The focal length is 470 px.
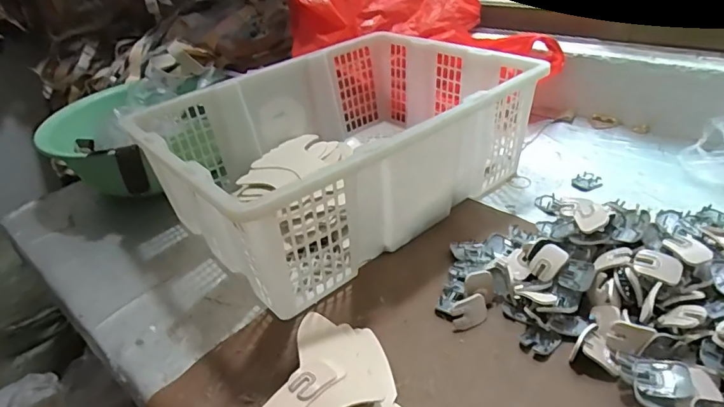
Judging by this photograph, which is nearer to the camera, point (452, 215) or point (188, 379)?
point (188, 379)

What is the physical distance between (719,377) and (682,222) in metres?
0.163

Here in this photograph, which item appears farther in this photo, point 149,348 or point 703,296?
point 149,348

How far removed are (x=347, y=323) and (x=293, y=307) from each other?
2.34 inches

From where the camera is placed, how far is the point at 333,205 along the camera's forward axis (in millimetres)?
475

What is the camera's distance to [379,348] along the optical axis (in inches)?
18.20

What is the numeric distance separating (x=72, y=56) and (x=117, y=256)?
674mm

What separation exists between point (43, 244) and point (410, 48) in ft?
2.092

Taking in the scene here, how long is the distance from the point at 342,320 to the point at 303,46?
0.548 metres

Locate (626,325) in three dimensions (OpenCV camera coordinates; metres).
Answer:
(0.236, 0.109, 0.421)

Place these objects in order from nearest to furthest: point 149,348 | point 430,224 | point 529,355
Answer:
point 529,355, point 149,348, point 430,224

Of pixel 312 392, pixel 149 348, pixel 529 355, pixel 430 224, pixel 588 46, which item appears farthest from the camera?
pixel 588 46

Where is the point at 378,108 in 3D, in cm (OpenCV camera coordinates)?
(3.2, -18.1, 89.5)

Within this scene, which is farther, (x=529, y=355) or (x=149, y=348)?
(x=149, y=348)

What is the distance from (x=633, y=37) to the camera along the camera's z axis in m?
0.792

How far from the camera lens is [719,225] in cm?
56.7

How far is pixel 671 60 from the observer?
73.4cm

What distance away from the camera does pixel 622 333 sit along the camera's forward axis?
0.421 m

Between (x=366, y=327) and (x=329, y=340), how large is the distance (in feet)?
0.146

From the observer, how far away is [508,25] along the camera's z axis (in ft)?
3.131

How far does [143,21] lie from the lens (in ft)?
3.658

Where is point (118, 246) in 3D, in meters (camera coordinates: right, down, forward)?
(-0.347, 0.061, 0.670)

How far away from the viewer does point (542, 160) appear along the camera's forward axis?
746mm
